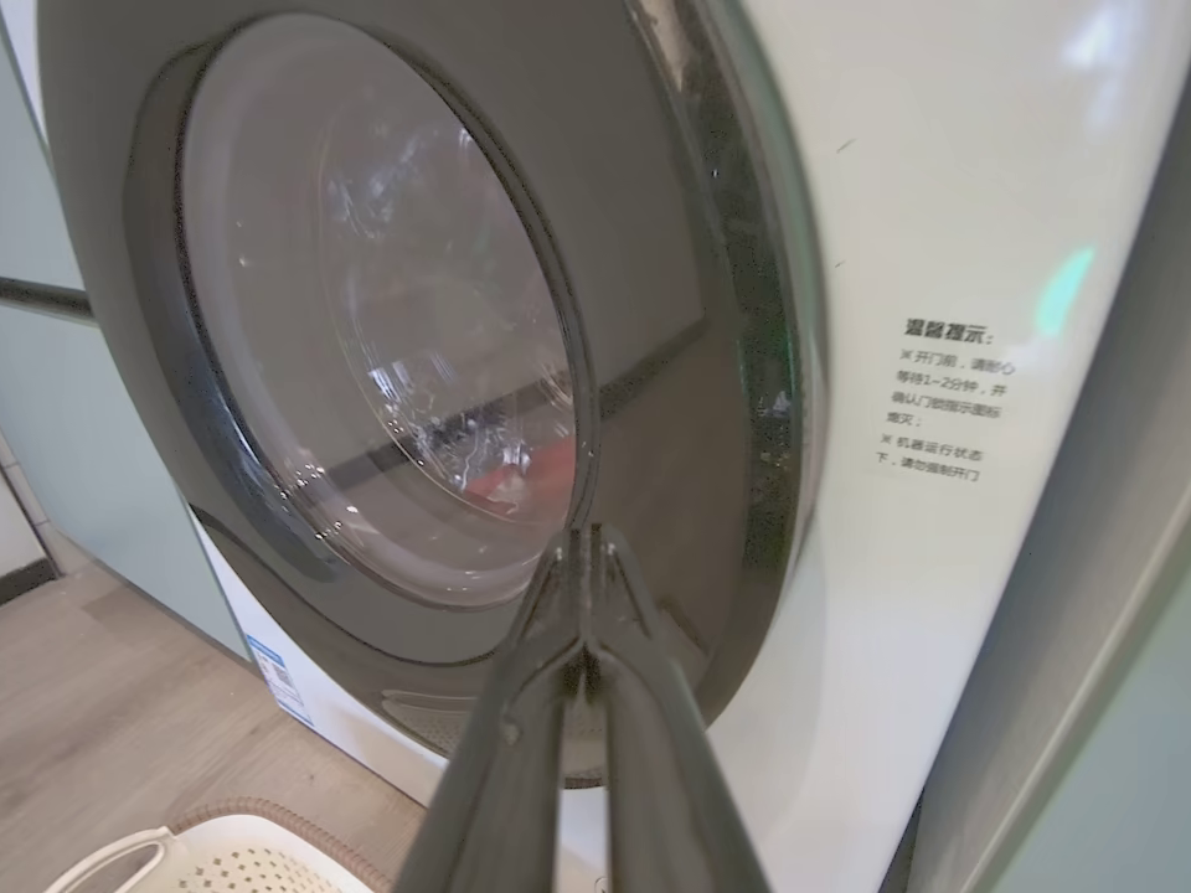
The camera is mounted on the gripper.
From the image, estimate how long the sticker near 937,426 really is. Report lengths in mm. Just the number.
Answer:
50
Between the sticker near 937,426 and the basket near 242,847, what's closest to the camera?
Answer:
sticker
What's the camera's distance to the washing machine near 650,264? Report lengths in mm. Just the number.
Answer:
159
